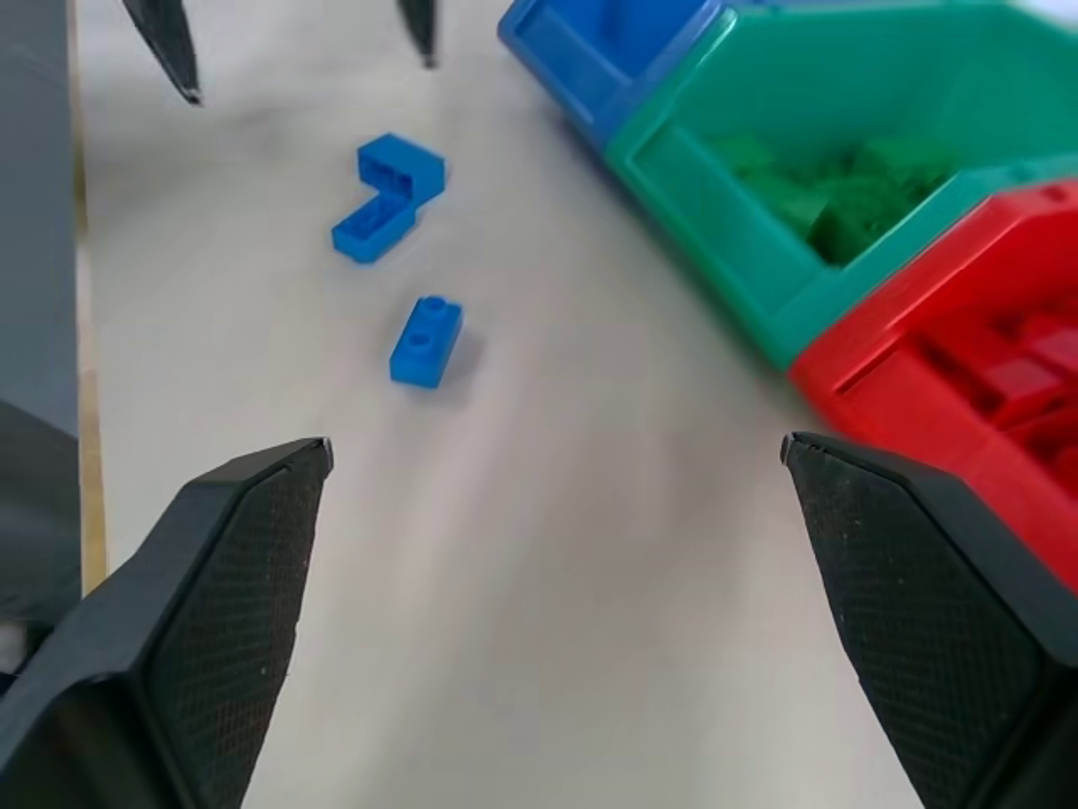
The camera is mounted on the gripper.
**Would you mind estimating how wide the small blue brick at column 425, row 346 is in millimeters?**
16 mm.

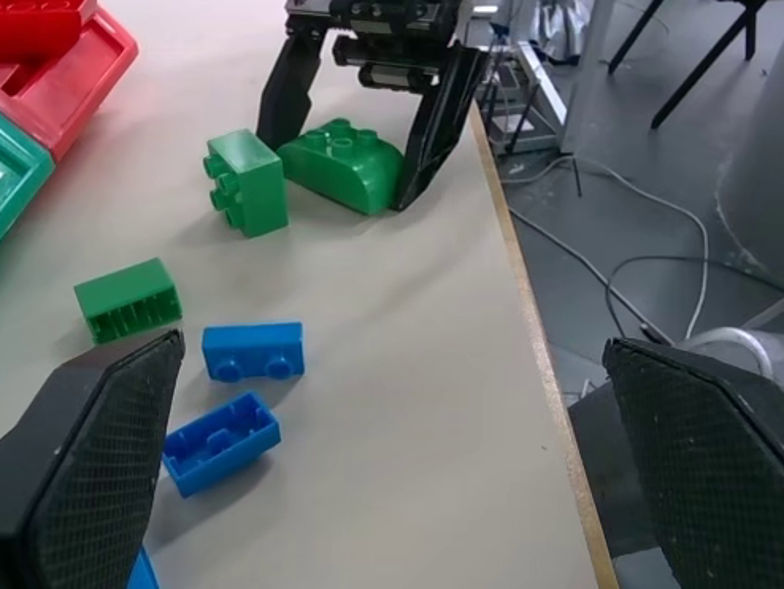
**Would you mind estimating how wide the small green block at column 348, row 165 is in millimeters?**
33 mm.

